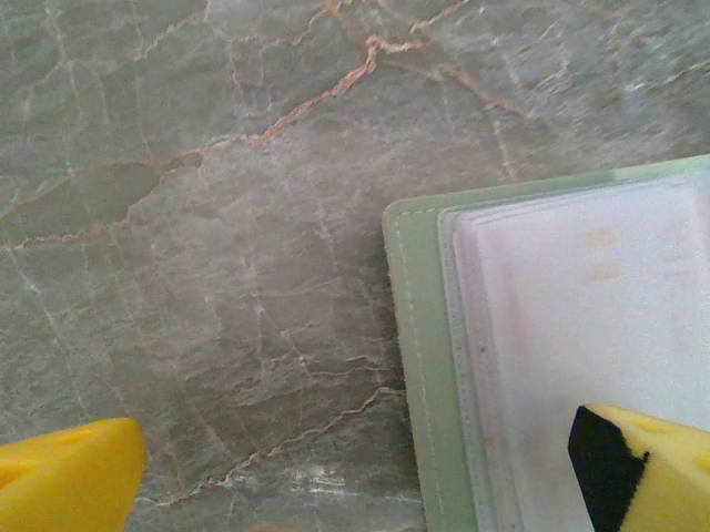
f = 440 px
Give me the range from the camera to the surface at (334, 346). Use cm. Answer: 11.5 cm
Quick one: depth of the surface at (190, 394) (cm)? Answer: 11.8 cm
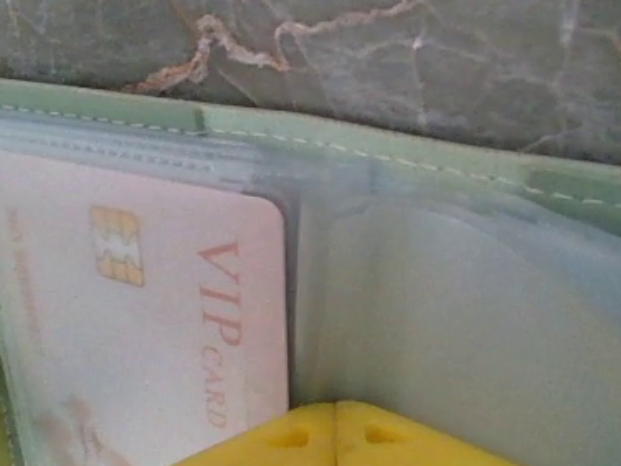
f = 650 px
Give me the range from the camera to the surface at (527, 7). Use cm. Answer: 6.6 cm
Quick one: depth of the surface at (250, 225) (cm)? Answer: 8.9 cm
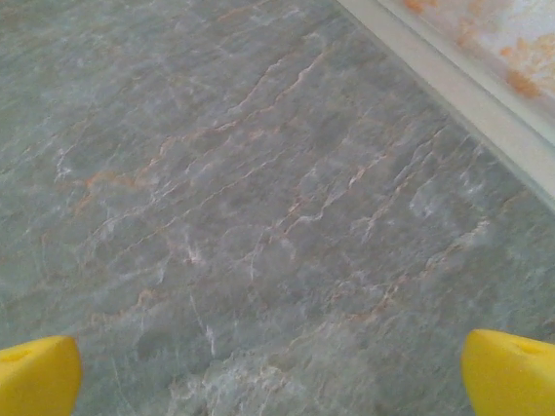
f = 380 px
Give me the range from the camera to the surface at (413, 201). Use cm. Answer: 19.7 cm
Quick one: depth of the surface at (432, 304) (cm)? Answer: 16.7 cm
